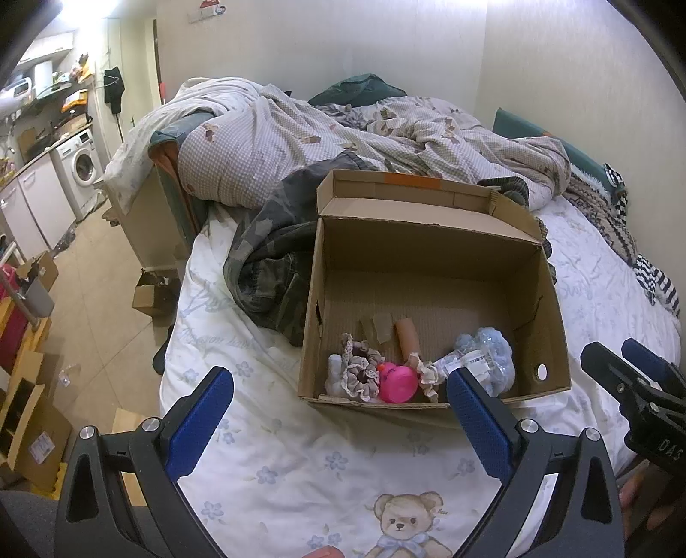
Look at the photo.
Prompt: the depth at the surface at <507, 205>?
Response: 35.0 centimetres

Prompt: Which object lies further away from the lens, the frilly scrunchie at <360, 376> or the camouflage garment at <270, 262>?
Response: the camouflage garment

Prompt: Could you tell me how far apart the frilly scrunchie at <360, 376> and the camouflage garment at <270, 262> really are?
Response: 18.8 centimetres

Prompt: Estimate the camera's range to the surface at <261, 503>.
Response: 19.1 centimetres

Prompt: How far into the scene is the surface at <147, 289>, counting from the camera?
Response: 78.1 centimetres

